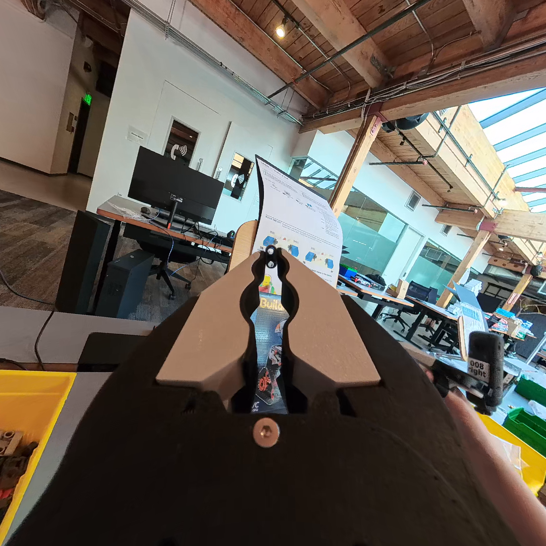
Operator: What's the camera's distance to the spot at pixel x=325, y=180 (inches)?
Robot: The spot at pixel x=325, y=180 sits about 187.1 inches away.
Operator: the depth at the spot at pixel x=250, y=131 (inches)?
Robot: Depth: 167.7 inches.
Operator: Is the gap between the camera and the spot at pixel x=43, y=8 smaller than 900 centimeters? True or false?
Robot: true
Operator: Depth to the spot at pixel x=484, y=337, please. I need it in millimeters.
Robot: It's roughly 384 millimeters from the lens.
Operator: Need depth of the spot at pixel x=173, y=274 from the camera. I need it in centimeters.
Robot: Looks like 241.7 centimeters.
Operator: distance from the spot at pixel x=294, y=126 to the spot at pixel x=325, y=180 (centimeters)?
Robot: It's about 122.7 centimeters.
